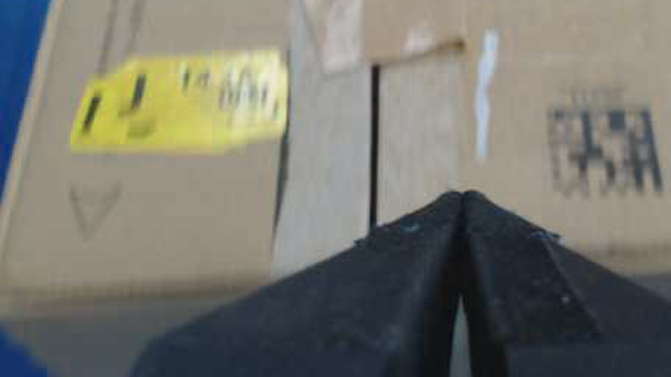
Along its longest axis, the yellow sticker measures 5.7 centimeters.
